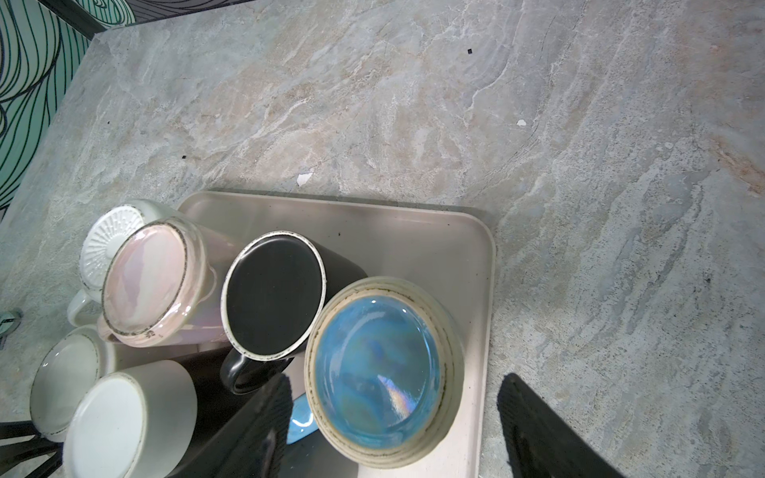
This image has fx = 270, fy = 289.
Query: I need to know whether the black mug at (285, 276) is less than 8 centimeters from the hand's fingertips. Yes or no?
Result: no
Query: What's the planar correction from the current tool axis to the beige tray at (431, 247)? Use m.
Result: 0.039 to the right; 0.038 down
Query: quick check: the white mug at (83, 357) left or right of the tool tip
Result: left
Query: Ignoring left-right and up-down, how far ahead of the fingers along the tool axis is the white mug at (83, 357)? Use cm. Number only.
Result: 9.5
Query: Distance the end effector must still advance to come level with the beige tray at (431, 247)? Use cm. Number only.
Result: 16.8
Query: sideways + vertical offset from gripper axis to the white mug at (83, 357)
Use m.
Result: 0.259 to the left; 0.098 down
